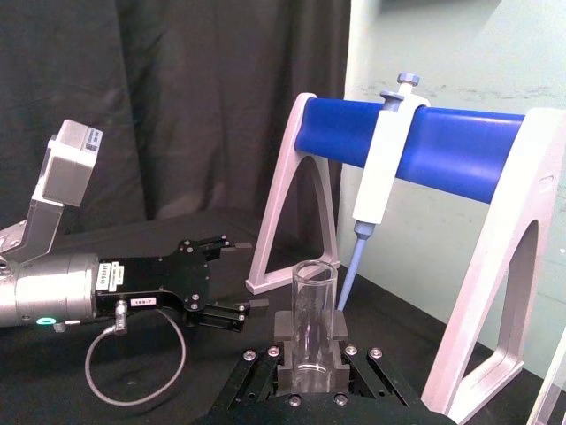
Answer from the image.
the point at (284, 268) depth estimate: 597 mm
shallower of the point at (83, 127) and the point at (390, 99): the point at (83, 127)
camera proximity the point at (227, 123) vs the point at (510, 285): the point at (510, 285)
closer: the point at (84, 336) or the point at (85, 46): the point at (84, 336)
the point at (284, 268) / the point at (84, 336) distance: 308 mm
spatial distance the point at (390, 99) to the point at (510, 285): 210 mm
